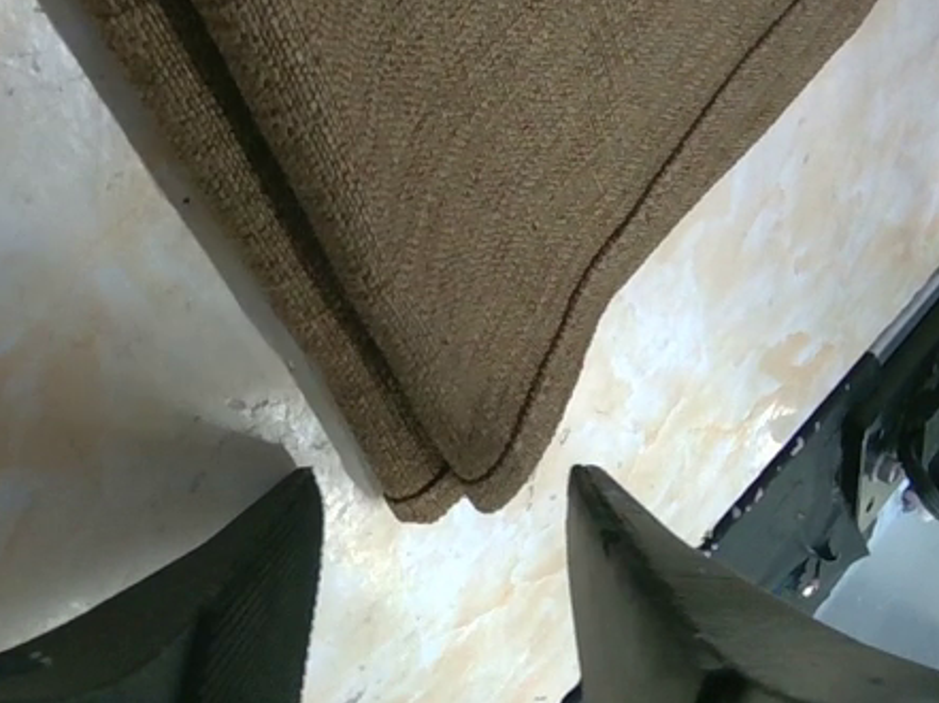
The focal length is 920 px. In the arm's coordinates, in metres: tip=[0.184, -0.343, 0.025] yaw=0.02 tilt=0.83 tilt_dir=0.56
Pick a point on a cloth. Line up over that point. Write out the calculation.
Cloth: pixel (465, 56)
Where the gripper would land: (400, 466)
Offset right in the picture ≈ 0.014 m
Offset up in the picture ≈ 0.065 m
Picture right, in the arm's axes = (cos(yaw), sin(yaw)) = (cos(0.02), sin(0.02)) = (1.000, 0.020)
Picture up, in the arm's axes = (-sin(yaw), cos(yaw)) = (-0.020, 1.000)
Move = offset right × picture right + offset up × picture up = 0.014 × (1.000, 0.020) + 0.065 × (-0.020, 1.000) = (0.013, 0.065) m
New position = tip + move = (0.184, -0.343) + (0.013, 0.065) = (0.197, -0.278) m
Distance to move = √(0.013² + 0.065²) = 0.066 m
Lined up before moving (within 0.02 m)? 0.066 ≥ 0.02, so no
